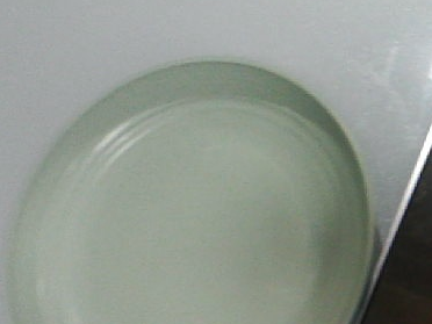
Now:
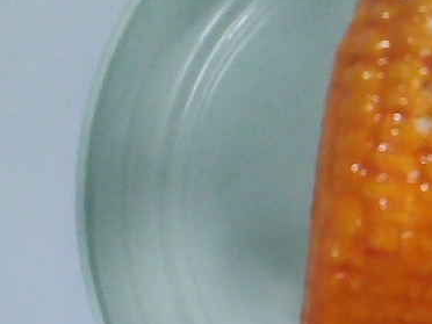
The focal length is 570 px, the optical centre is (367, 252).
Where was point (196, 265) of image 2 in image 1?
[78, 249]
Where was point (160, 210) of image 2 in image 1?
[68, 217]
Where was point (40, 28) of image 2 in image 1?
[36, 121]
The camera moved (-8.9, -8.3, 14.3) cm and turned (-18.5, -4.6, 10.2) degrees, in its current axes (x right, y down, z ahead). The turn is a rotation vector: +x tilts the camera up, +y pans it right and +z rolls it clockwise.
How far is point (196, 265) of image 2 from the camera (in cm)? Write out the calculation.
Same point in image 1: (78, 249)
Lens distortion: small
Corrected for the turn = (78, 249) rotated by (18.5, 4.6, -10.2) degrees = (111, 112)
Disparity in y = 112 - 265 = -153 px
Pixels from centre = 112 - 252 = -140 px
Depth = (focal length × move down - pixels from centre × move ahead) / disparity = (570 × (-8.3) - (-140) × 14.3) / (-153) = (-4731 - (-2002)) / (-153) = -2729 / (-153) = 17.8 cm
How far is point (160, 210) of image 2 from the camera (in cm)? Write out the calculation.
Same point in image 1: (68, 217)
Lens distortion: small
Corrected for the turn = (68, 217) rotated by (18.5, 4.6, -10.2) degrees = (91, 81)
Disparity in y = 81 - 210 = -129 px
Pixels from centre = 81 - 252 = -171 px
Depth = (focal length × move down - pixels from centre × move ahead) / disparity = (570 × (-8.3) - (-171) × 14.3) / (-129) = (-4731 - (-2445.3)) / (-129) = -2285.7 / (-129) = 17.7 cm
